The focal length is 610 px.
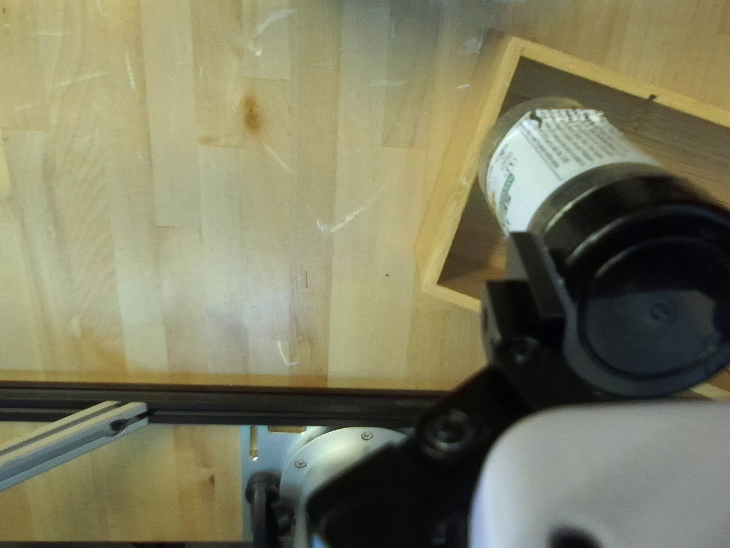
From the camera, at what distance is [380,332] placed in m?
0.438

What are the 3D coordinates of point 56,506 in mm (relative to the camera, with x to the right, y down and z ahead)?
(-242, 182, 500)

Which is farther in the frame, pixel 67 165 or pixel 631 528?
pixel 67 165

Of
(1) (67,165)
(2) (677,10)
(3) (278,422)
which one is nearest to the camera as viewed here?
(2) (677,10)

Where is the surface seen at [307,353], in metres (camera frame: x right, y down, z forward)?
(-0.041, 0.058, 0.444)

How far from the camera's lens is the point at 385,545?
0.302ft

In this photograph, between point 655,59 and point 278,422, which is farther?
point 278,422

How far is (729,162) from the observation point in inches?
14.73

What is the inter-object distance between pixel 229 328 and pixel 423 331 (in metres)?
0.138

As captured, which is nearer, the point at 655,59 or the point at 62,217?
the point at 655,59

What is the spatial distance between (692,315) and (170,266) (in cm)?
34.4

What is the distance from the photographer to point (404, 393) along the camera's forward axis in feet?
1.493

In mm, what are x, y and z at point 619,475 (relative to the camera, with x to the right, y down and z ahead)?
(34, 27, 79)

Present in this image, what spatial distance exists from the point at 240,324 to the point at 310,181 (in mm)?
117

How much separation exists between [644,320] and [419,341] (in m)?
0.302

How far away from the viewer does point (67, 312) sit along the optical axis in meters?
0.429

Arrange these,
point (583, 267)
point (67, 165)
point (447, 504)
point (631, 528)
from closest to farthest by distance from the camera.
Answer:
point (631, 528) → point (447, 504) → point (583, 267) → point (67, 165)

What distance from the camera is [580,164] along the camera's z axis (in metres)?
0.167

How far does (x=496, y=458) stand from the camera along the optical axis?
8.8 cm

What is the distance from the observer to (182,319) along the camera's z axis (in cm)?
43.2

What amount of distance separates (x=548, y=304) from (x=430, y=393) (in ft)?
1.100

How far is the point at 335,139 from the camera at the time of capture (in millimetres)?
380

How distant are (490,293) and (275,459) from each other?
366mm
